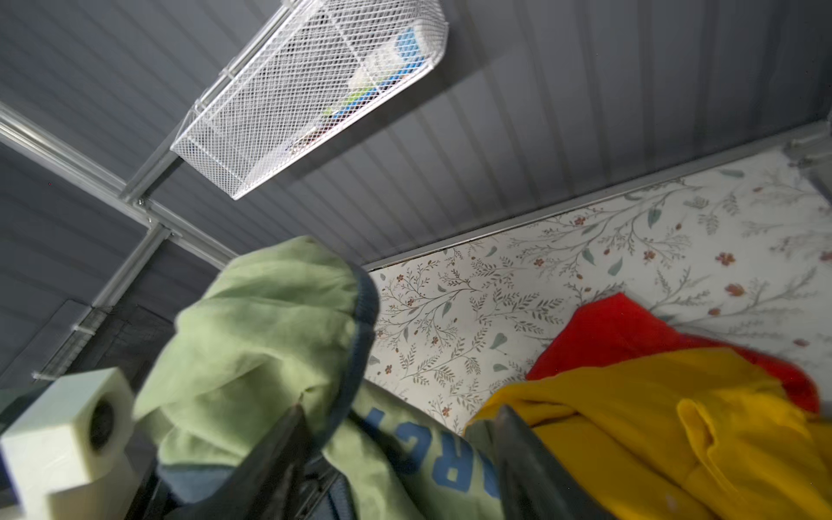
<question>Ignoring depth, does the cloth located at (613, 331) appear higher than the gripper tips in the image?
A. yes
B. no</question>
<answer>A. yes</answer>
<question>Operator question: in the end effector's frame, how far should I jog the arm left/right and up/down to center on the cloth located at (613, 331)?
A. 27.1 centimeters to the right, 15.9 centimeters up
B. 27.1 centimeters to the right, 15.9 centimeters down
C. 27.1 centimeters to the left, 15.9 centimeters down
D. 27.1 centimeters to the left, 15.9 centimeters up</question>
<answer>B. 27.1 centimeters to the right, 15.9 centimeters down</answer>
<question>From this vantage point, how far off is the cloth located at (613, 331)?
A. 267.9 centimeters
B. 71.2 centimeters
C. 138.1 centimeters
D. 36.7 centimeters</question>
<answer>D. 36.7 centimeters</answer>
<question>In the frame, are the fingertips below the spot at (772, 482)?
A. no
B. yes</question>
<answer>A. no</answer>
